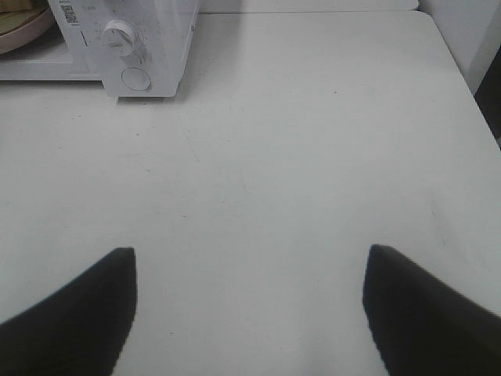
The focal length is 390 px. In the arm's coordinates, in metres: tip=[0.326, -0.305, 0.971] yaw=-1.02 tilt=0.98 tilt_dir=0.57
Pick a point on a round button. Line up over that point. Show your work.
Round button: at (136, 78)
Going straight down, the gripper lands: below the image
Offset right in the image ≈ -0.145 m
Offset up in the image ≈ 0.346 m
Image right, in the arm's axes = (cos(yaw), sin(yaw)) = (cos(-1.02), sin(-1.02)) = (0.523, -0.852)
Image up, in the arm's axes = (-sin(yaw), cos(yaw)) = (0.852, 0.523)
Move = offset right × image right + offset up × image up = -0.145 × (0.523, -0.852) + 0.346 × (0.852, 0.523) = (0.219, 0.304) m
New position = tip + move = (0.326, -0.305) + (0.219, 0.304) = (0.545, -0.001) m
Length of the move = √(0.219² + 0.304²) = 0.375 m
Lined up already (within 0.02 m)? 0.375 ≥ 0.02, so no
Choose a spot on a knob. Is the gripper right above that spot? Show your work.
Knob: at (120, 38)
Going straight down, the gripper lands: below the image
Offset right in the image ≈ -0.144 m
Offset up in the image ≈ 0.334 m
Image right, in the arm's axes = (cos(yaw), sin(yaw)) = (cos(-1.02), sin(-1.02)) = (0.523, -0.852)
Image up, in the arm's axes = (-sin(yaw), cos(yaw)) = (0.852, 0.523)
Move = offset right × image right + offset up × image up = -0.144 × (0.523, -0.852) + 0.334 × (0.852, 0.523) = (0.209, 0.297) m
New position = tip + move = (0.326, -0.305) + (0.209, 0.297) = (0.535, -0.008) m
Length of the move = √(0.209² + 0.297²) = 0.363 m
Lined up (within 0.02 m)? 0.363 ≥ 0.02, so no
